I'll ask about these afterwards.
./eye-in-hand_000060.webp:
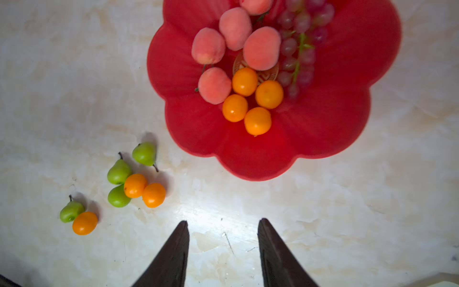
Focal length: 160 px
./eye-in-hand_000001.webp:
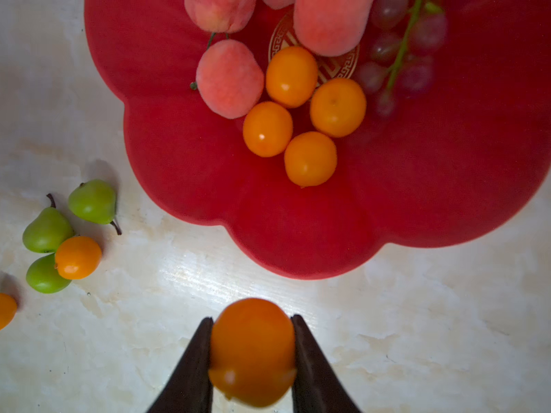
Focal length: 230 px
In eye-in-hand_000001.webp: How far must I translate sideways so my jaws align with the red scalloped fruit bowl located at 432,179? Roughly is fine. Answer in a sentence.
That's 98 millimetres to the right.

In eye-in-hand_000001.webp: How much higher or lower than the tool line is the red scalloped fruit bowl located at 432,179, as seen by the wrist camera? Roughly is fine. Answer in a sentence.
Go 39 millimetres up.

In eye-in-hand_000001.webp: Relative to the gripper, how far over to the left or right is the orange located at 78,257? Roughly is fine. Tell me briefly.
138 millimetres to the left, approximately.

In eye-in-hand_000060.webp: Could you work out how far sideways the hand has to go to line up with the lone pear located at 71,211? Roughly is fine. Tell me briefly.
Roughly 253 millimetres to the left.

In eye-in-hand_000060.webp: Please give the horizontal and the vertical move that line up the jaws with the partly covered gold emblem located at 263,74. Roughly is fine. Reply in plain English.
Needs 54 millimetres to the right and 61 millimetres up to point at the partly covered gold emblem located at 263,74.

